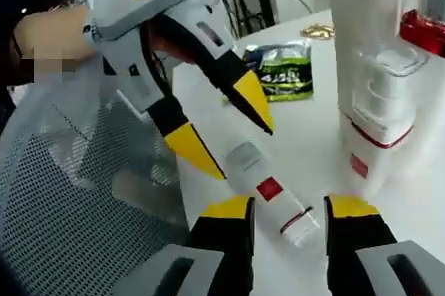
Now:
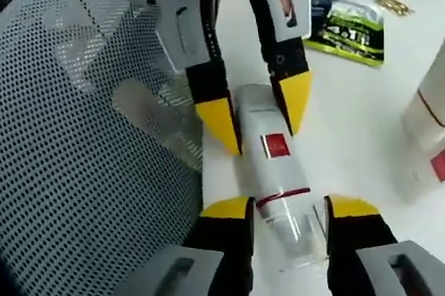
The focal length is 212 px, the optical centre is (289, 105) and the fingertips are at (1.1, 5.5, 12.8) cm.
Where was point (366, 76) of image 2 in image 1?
[303, 109]
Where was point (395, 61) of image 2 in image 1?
[326, 85]
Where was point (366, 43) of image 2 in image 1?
[297, 80]
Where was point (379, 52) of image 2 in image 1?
[309, 83]
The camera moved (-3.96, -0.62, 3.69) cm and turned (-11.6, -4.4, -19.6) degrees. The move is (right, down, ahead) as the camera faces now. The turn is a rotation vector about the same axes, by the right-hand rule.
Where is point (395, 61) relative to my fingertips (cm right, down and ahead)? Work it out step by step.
Same point in image 1: (326, 85)
Lens distortion: too large to triangulate
Estimated depth: about 21.5 cm
Right of the camera: about 12.0 cm
Down from the camera: about -5.0 cm
From the fingertips = (right, down, depth) - fingertips = (12.0, -5.0, 21.5) - (1.1, 5.5, 12.8) = (10.9, -10.5, 8.7) cm
Between the fingers? no
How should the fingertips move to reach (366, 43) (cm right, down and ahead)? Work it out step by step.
Same point in image 1: (297, 80)
Lens distortion: too large to triangulate
Estimated depth: about 22.9 cm
Right of the camera: about 9.0 cm
Down from the camera: about -7.2 cm
From the fingertips = (right, down, depth) - fingertips = (9.0, -7.2, 22.9) - (1.1, 5.5, 12.8) = (7.9, -12.7, 10.1) cm
Between the fingers? no
